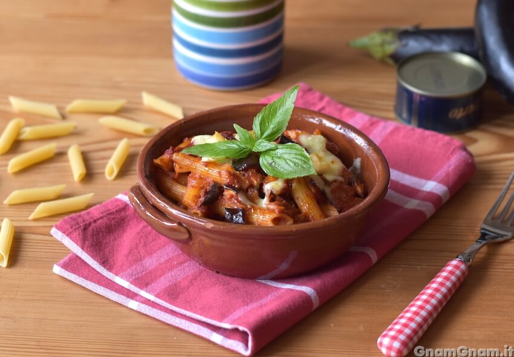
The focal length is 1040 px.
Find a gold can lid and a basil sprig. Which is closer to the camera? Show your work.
Gold can lid: at (442, 74), depth ≈ 82.9 cm
Basil sprig: at (265, 142), depth ≈ 65.4 cm
Depths: 65.4 < 82.9
Answer: basil sprig
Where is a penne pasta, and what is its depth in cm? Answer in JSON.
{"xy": [210, 170], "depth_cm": 65.9}
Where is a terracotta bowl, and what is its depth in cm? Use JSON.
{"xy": [248, 238], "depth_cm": 62.2}
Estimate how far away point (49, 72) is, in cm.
90.6
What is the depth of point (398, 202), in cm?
72.0
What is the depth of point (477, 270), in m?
0.673
